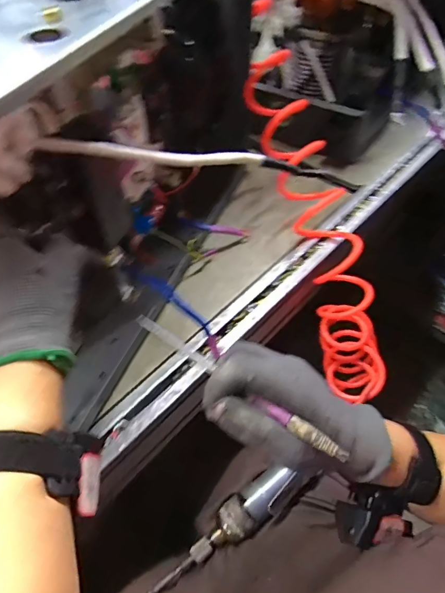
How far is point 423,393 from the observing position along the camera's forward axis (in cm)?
114.1

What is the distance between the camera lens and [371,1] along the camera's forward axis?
58.6cm

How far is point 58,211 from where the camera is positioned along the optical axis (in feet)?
1.21

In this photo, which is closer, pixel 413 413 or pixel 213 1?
pixel 213 1

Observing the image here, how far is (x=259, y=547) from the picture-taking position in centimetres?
44.2

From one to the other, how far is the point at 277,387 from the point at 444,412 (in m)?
1.04

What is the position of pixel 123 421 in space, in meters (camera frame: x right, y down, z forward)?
(-0.098, 0.124, 0.409)

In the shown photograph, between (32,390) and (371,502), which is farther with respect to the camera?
(371,502)

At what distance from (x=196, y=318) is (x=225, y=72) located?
33.4cm

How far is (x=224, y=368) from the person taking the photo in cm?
27.8

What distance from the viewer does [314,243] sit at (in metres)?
0.55

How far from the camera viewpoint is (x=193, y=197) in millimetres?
559

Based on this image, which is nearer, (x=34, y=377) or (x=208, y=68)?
(x=34, y=377)

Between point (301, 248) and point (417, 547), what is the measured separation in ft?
1.17

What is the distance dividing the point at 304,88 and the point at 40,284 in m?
0.59

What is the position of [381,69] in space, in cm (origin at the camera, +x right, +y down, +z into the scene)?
(27.7, -39.4, 71.5)

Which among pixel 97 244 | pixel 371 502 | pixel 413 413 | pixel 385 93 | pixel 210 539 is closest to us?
pixel 371 502

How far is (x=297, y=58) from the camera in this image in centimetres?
64.9

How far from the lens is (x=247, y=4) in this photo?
0.49 m

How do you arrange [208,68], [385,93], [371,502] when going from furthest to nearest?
[385,93], [208,68], [371,502]

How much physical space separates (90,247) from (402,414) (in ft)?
3.40

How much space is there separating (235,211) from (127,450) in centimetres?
37.6

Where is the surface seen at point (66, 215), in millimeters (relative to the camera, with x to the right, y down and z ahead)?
(-141, -74, 373)
